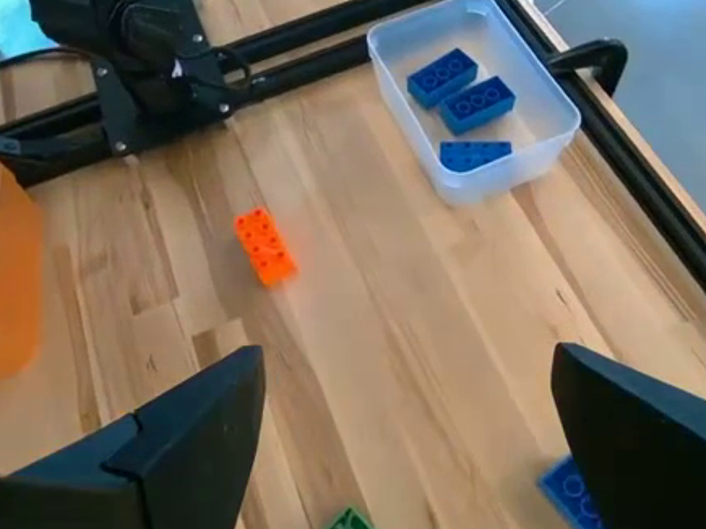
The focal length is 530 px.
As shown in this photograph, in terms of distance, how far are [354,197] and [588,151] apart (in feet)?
0.728

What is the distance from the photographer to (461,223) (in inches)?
18.43

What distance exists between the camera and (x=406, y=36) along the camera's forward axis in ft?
1.685

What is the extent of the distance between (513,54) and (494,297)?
0.753 feet

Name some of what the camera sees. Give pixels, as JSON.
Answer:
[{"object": "blue block", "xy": [580, 494]}]

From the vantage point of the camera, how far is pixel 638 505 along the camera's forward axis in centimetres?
7.6

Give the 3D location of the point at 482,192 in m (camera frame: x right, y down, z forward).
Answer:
(0.115, -0.063, 0.462)

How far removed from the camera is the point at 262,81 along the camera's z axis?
1.785 feet

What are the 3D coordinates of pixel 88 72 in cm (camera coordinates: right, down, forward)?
(-29.2, -21.2, 58.8)

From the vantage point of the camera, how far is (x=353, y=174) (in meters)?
0.501

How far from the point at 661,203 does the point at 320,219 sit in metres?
0.299

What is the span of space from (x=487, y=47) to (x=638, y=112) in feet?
4.167

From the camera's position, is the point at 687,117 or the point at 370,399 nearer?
the point at 370,399

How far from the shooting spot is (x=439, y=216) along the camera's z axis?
473 millimetres

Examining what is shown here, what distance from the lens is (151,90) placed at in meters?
0.496

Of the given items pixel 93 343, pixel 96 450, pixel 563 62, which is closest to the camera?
pixel 96 450

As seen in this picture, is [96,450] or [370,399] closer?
[96,450]

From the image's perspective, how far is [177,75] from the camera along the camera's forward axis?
500mm
